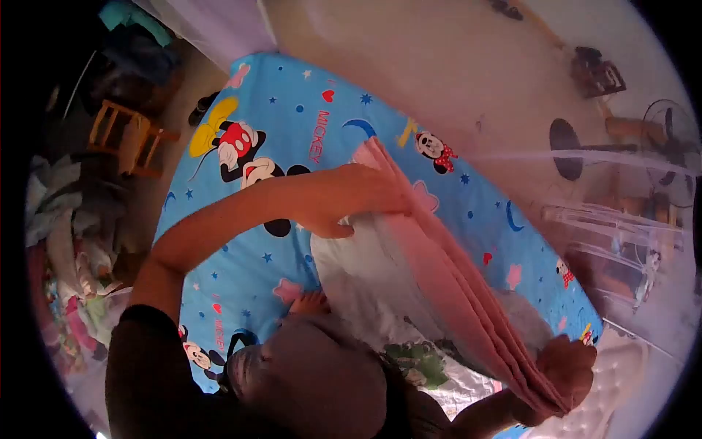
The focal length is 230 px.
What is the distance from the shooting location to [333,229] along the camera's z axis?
0.831 ft

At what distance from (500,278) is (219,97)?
86.7 cm

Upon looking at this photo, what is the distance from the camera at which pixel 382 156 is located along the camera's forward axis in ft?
1.112

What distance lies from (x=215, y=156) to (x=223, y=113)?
102 mm

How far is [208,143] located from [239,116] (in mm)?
96

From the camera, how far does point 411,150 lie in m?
0.482

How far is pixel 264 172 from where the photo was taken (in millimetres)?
429

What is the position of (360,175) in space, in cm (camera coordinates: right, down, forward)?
(-0.9, -6.0, 25.9)

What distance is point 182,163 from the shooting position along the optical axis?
0.391m

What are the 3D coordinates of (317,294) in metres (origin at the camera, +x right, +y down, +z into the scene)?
(-0.122, 0.159, 0.507)

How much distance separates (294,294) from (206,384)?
0.559 meters

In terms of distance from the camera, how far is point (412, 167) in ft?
1.628

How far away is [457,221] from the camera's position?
0.507m

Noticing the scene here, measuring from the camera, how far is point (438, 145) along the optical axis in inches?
18.94

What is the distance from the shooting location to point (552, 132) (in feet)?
3.332

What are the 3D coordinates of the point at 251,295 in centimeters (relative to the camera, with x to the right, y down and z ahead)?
(-28.5, 16.7, 47.9)

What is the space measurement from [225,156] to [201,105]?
69.6 cm
